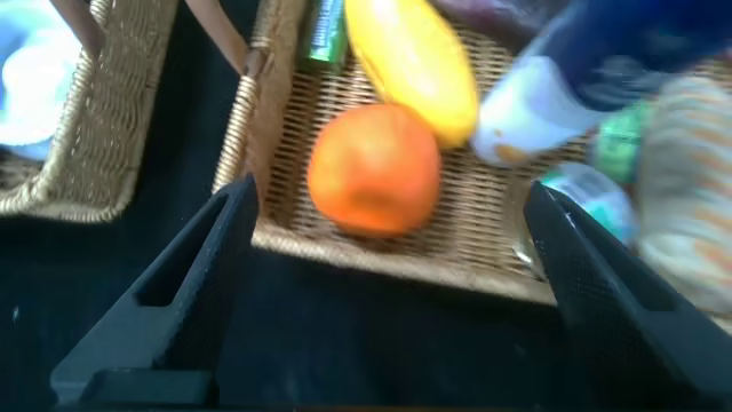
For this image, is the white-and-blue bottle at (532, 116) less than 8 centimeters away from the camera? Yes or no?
no
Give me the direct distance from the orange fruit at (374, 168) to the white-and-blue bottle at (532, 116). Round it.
8 centimeters
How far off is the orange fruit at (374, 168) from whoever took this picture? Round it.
18 centimeters
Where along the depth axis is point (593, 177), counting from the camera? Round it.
19 centimeters
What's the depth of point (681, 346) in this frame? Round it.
7 centimeters
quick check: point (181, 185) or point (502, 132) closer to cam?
point (502, 132)
